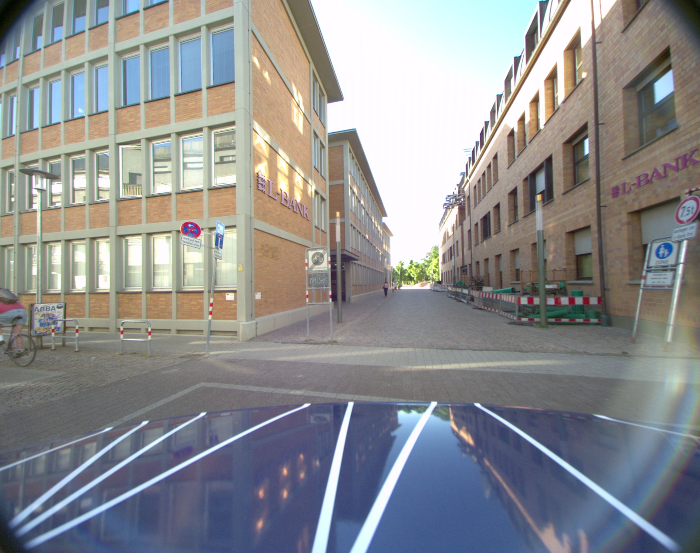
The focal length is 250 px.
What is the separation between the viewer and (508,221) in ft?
53.3

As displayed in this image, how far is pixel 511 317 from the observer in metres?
10.5

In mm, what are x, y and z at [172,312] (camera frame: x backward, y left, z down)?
(-7900, 5752, 1061)

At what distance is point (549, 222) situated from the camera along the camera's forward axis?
11.4 m

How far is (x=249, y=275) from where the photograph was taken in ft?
24.6

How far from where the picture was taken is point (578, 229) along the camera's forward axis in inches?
372

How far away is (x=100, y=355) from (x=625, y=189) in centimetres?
1563

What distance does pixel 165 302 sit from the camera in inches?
315

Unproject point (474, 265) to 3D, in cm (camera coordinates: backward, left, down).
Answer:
(-2549, -1275, -148)

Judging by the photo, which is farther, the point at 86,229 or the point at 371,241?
the point at 371,241

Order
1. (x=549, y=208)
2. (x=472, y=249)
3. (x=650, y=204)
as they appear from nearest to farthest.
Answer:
(x=650, y=204), (x=549, y=208), (x=472, y=249)

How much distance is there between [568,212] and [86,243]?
727 inches

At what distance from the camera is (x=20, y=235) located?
972 cm

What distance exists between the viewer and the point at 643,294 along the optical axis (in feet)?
19.3

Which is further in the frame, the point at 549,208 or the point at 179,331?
the point at 549,208

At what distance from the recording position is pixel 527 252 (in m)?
13.7

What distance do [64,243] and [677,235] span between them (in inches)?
712

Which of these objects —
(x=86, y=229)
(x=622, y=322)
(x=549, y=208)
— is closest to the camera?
(x=622, y=322)

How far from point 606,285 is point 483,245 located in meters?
15.0

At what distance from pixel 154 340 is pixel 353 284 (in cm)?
1494

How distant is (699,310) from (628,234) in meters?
2.73

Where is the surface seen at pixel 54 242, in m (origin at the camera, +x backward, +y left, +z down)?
(-9.13, 11.01, -1.37)

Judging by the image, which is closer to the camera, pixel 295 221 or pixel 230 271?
pixel 230 271
